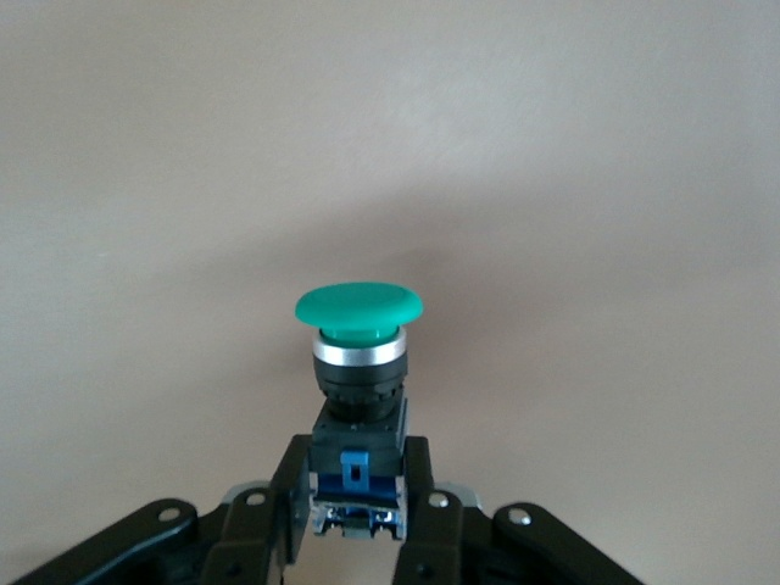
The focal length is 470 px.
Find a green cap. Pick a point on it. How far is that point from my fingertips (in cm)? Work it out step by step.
Where the fingertips would meet: at (362, 466), depth ≈ 16.4 cm
Green cap: at (361, 305), depth ≈ 13.9 cm
Forward = object depth - fingertip depth = 13.9 - 16.4 = -2.5 cm
Right of the fingertips ≈ 0.2 cm
Down from the fingertips ≈ -5.7 cm
Straight-line distance = √(forward² + right² + down²) = √((-2.5)² + 0.2² + (-5.7)²) = 6.2 cm
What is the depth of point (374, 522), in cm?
14.5
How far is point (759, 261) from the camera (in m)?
0.311
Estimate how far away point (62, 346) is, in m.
0.351
